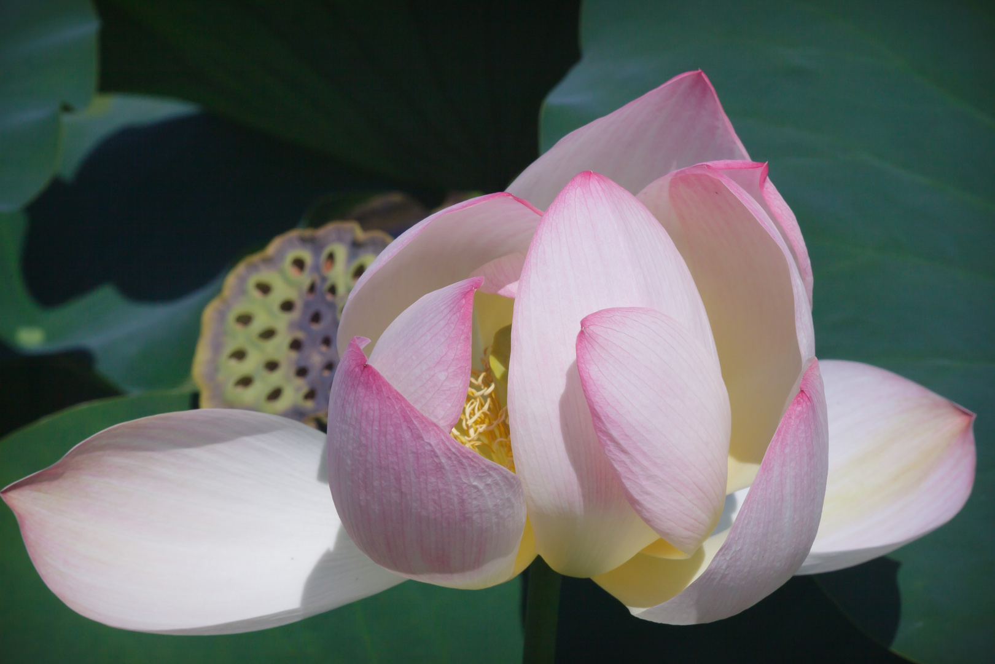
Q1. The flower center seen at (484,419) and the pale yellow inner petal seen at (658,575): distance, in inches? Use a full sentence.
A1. The flower center seen at (484,419) and the pale yellow inner petal seen at (658,575) are 2.5 inches apart.

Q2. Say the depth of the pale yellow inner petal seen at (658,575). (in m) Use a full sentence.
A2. The distance from the camera to the pale yellow inner petal seen at (658,575) is 0.219 meters.

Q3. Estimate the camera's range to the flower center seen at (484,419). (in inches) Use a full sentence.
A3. The z-distance from the camera to the flower center seen at (484,419) is 9.7 inches.

